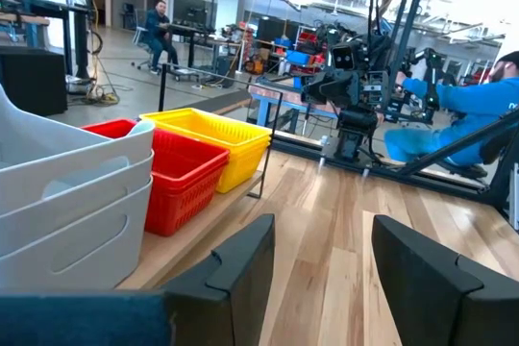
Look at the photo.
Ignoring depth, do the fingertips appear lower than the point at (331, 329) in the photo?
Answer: no
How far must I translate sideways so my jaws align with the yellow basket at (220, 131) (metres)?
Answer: left by 0.140 metres
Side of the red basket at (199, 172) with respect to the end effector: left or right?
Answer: left
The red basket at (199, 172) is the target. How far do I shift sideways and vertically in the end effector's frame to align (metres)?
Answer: left by 0.120 metres, down by 0.055 metres
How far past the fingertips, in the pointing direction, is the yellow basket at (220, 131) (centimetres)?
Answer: 39.3 centimetres
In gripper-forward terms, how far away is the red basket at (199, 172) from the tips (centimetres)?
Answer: 21.6 centimetres
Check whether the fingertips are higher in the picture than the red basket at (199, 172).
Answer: no
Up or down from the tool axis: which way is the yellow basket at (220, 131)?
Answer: down
